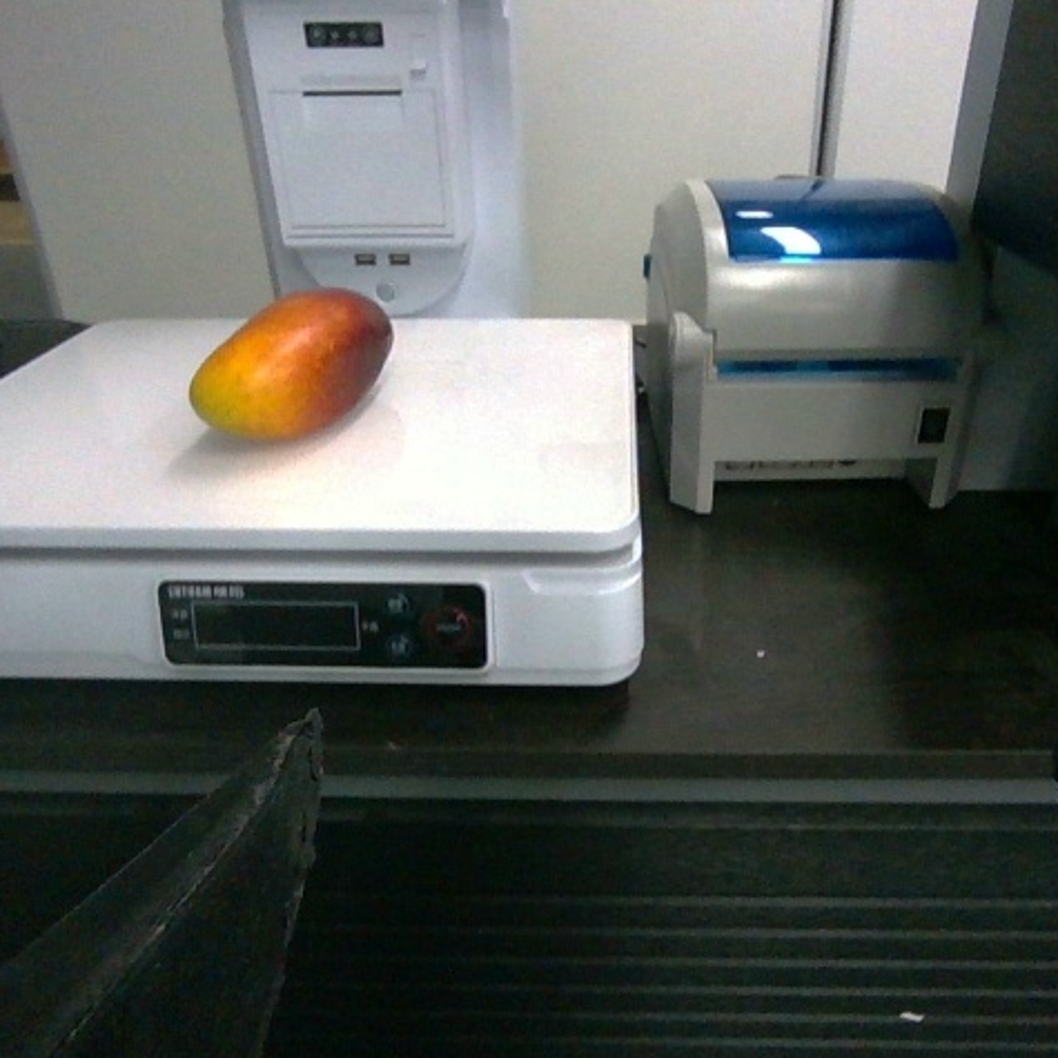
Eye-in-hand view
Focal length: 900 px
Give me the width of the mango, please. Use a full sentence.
The physical width of the mango comes out to 5.6 centimeters.

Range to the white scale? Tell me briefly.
The depth of the white scale is 35.6 centimeters.

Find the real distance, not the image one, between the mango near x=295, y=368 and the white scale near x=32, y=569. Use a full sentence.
The direct distance between the mango near x=295, y=368 and the white scale near x=32, y=569 works out to 13.2 centimeters.

